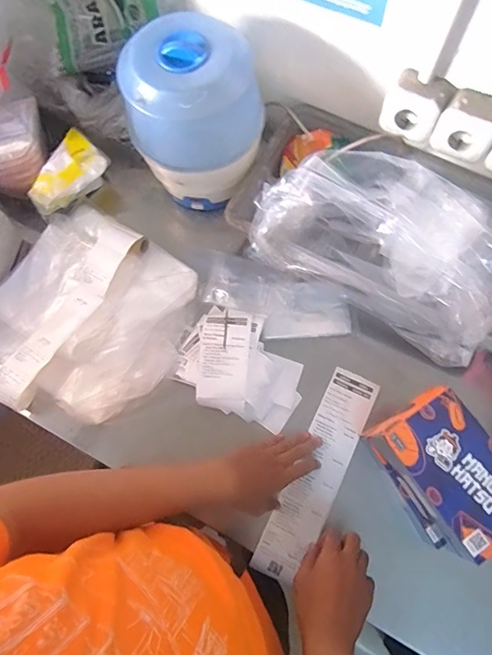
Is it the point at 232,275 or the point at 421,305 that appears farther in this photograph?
the point at 232,275

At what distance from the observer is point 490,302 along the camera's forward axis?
0.587 m

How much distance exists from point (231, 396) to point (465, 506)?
34.8 cm

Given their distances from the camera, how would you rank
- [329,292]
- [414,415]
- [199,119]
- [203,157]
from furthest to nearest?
1. [329,292]
2. [203,157]
3. [199,119]
4. [414,415]

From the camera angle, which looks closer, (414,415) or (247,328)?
(414,415)

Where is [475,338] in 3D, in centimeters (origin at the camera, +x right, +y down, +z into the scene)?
(31.8, 1.5, 58.9)

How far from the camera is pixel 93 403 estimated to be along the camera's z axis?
2.213ft

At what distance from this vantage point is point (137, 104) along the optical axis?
2.066 feet

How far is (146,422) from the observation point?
743mm

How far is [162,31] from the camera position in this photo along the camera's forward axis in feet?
2.025

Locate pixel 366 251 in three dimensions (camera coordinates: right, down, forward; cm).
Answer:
(22.2, -14.1, 78.7)

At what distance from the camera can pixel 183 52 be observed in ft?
1.992

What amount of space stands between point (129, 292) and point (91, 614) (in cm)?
52.5

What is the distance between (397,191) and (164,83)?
1.241ft

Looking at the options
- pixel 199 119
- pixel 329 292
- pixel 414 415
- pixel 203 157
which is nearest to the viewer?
pixel 414 415

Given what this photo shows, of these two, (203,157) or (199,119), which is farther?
(203,157)

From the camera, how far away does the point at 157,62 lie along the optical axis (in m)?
0.618

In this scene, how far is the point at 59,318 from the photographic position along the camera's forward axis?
0.760 metres

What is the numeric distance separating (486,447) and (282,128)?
2.038 feet

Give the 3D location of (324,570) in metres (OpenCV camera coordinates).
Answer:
(0.099, 0.306, 0.542)

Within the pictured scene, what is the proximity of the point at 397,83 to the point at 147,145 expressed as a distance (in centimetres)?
39.5

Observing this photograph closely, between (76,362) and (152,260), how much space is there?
0.224 metres

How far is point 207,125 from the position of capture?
0.619 metres
